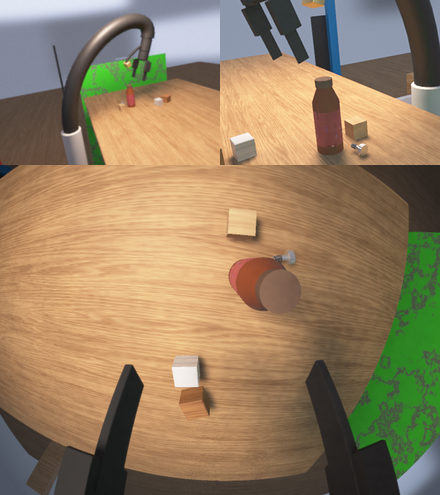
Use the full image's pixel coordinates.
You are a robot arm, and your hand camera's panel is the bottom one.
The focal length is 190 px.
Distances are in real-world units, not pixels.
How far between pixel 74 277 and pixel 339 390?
52.9 cm

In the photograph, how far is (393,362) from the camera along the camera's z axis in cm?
38.3

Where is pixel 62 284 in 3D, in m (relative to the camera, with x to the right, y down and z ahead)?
(-0.258, -0.074, 0.224)

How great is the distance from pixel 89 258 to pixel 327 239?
1.149 feet

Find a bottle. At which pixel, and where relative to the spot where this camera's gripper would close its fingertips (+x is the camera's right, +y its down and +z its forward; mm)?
(268, 287), offset (29, -52, 20)

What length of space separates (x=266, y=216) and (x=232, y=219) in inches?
2.39

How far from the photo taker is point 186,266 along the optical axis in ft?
0.758

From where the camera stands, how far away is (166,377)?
0.289m

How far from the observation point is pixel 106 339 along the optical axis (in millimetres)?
261

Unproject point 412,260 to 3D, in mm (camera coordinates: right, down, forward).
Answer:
(559, -200, 308)

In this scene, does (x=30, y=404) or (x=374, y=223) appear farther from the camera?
(x=30, y=404)

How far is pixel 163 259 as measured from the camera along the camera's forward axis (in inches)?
8.88

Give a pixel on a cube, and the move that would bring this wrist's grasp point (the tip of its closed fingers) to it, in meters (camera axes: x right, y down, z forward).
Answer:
(186,371), offset (-0.047, 0.031, 0.150)

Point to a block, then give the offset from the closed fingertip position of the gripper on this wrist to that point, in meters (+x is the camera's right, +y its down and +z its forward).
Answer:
(195, 403), offset (-0.040, 0.084, 0.167)

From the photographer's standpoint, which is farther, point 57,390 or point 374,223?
point 57,390

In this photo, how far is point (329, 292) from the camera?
0.818 feet

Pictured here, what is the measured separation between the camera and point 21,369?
0.913ft

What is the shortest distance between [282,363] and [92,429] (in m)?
0.459

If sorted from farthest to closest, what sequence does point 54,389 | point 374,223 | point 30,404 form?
point 30,404
point 54,389
point 374,223

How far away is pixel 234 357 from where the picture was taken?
280mm

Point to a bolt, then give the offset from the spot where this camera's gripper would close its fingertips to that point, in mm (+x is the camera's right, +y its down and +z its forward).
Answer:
[287,257], offset (84, -118, 123)
